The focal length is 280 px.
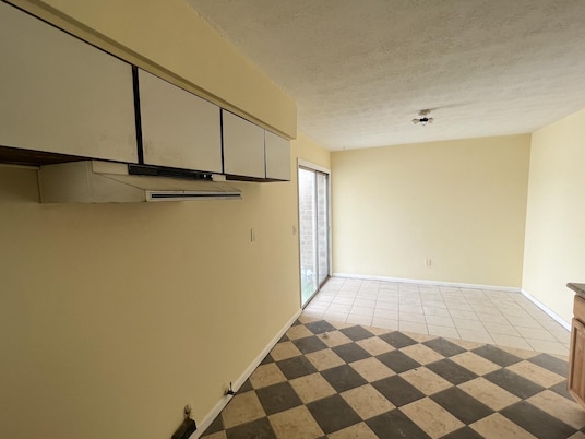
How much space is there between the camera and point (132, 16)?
1.04 meters

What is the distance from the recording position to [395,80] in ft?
7.71

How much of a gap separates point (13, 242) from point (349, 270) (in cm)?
536

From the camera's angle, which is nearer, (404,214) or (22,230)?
(22,230)

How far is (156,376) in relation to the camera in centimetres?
154

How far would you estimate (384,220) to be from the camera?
547 centimetres

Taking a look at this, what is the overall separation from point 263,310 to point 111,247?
186 centimetres

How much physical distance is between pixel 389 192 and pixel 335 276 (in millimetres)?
1929

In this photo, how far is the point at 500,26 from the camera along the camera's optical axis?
1682mm

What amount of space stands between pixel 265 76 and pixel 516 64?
1.77 m

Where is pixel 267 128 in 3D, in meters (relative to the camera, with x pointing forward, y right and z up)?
(2.28, -0.21, 0.72)

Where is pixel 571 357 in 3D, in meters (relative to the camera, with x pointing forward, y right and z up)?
(2.25, 2.06, -1.04)

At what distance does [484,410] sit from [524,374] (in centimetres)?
78

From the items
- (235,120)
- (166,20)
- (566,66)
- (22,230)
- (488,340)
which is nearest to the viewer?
(22,230)

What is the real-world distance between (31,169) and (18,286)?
1.39 ft

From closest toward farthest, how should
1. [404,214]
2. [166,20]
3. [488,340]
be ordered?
[166,20]
[488,340]
[404,214]

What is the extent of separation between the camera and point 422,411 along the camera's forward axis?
85.3 inches

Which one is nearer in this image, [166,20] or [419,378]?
[166,20]

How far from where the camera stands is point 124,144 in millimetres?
1023

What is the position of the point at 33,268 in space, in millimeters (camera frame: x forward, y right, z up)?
(979, -966, -182)

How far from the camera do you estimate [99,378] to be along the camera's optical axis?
1.22m

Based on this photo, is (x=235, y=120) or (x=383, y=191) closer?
(x=235, y=120)

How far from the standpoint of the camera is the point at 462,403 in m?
2.25
